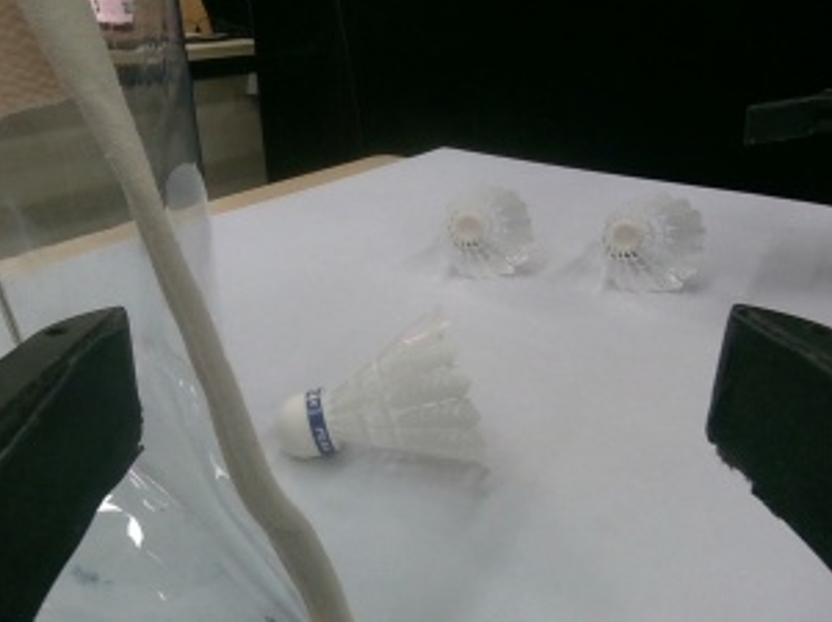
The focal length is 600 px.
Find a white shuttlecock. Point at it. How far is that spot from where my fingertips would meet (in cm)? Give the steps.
Where the fingertips would meet: pixel (410, 329), depth ≈ 11.4 cm
White shuttlecock: pixel (653, 230), depth ≈ 38.9 cm
Forward = object depth - fingertip depth = 38.9 - 11.4 = 27.5 cm
Right of the fingertips ≈ 18.1 cm
Down from the fingertips ≈ -4.6 cm
Straight-line distance = √(forward² + right² + down²) = √(27.5² + 18.1² + (-4.6)²) = 33.2 cm
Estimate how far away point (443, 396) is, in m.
0.214
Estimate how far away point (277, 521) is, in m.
0.131
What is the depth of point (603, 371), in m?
0.301
